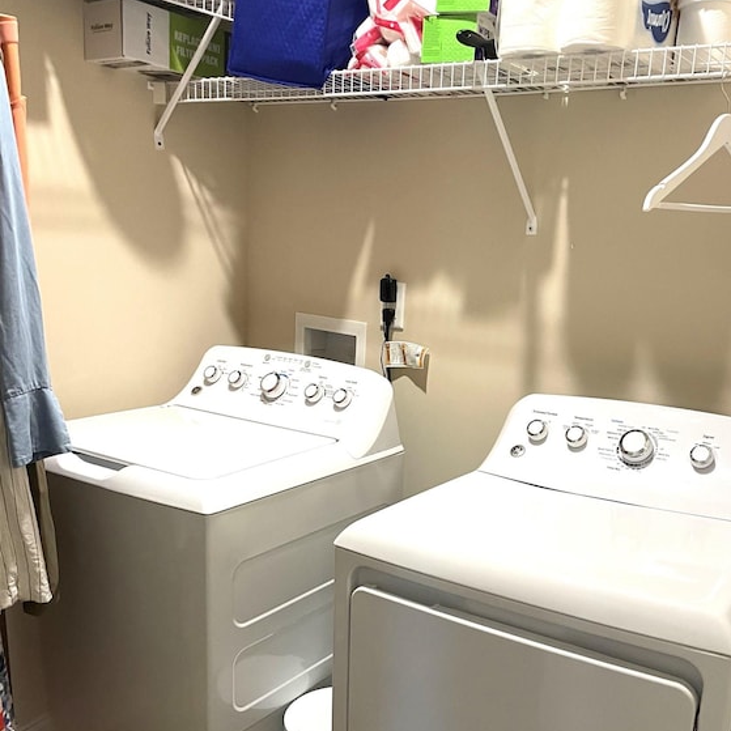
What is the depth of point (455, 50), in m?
1.701
